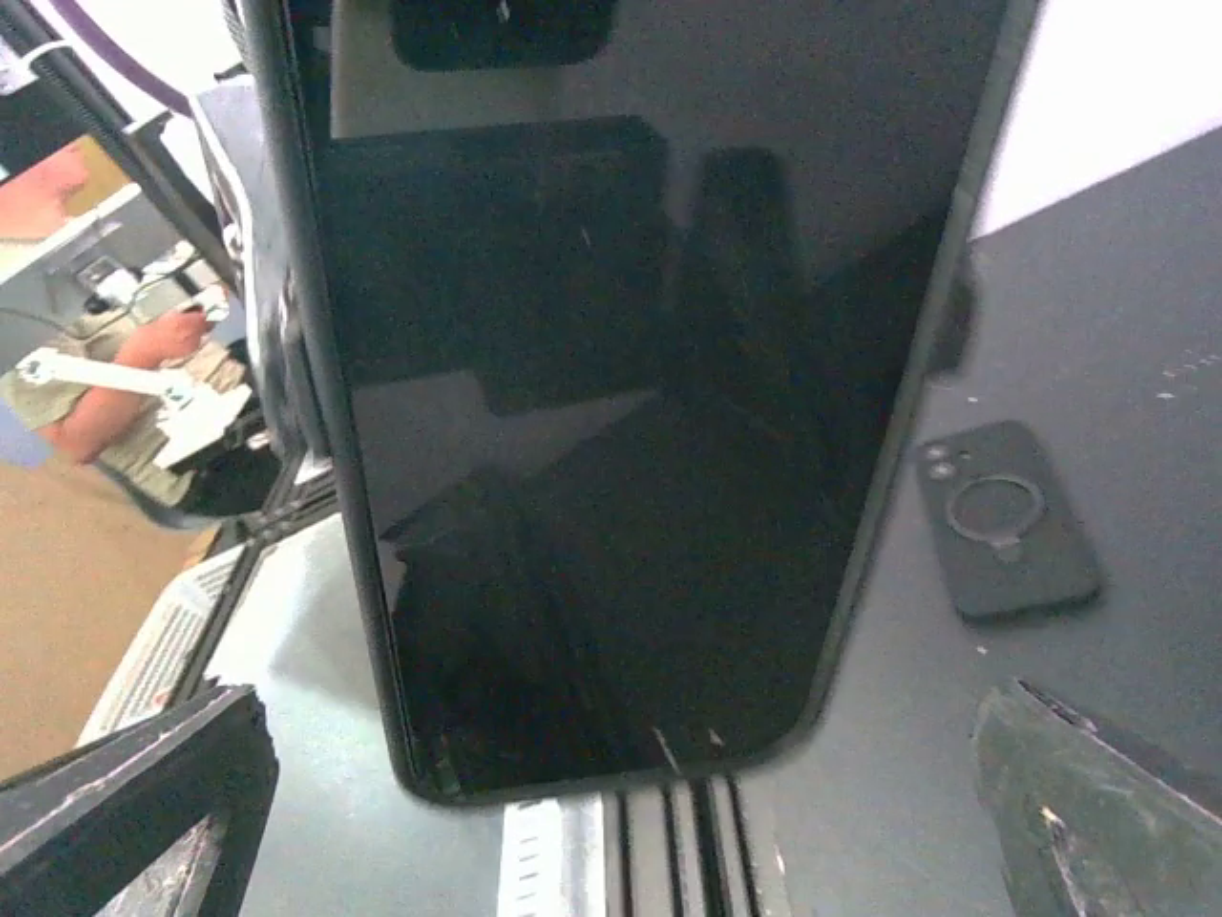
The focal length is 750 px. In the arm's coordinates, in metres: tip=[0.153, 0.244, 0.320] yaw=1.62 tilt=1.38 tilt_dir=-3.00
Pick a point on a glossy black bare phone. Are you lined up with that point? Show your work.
Glossy black bare phone: at (625, 306)
Where the gripper would land if it went straight down: below the picture
Error right in the picture ≈ 0.020 m
Error up in the picture ≈ 0.024 m
Picture right, in the arm's axes = (cos(yaw), sin(yaw)) = (cos(1.62), sin(1.62)) = (-0.049, 0.999)
Picture up, in the arm's axes = (-sin(yaw), cos(yaw)) = (-0.999, -0.049)
Move = error right × picture right + error up × picture up = 0.020 × (-0.049, 0.999) + 0.024 × (-0.999, -0.049) = (-0.025, 0.019) m
Goal = tip + move = (0.153, 0.244) + (-0.025, 0.019) = (0.128, 0.263) m
Distance to move = √((-0.025)² + 0.019²) = 0.031 m
Lined up (within 0.02 m)? 0.031 ≥ 0.02, so no
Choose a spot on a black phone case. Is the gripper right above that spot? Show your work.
Black phone case: at (1012, 545)
Where the gripper would land if it went straight down: below the picture
Error right in the picture ≈ 0.107 m
Error up in the picture ≈ 0.258 m
Picture right, in the arm's axes = (cos(yaw), sin(yaw)) = (cos(1.62), sin(1.62)) = (-0.049, 0.999)
Picture up, in the arm's axes = (-sin(yaw), cos(yaw)) = (-0.999, -0.049)
Move = error right × picture right + error up × picture up = 0.107 × (-0.049, 0.999) + 0.258 × (-0.999, -0.049) = (-0.263, 0.094) m
Goal = tip + move = (0.153, 0.244) + (-0.263, 0.094) = (-0.110, 0.338) m
Distance to move = √((-0.263)² + 0.094²) = 0.279 m
Lined up (within 0.02 m)? 0.279 ≥ 0.02, so no
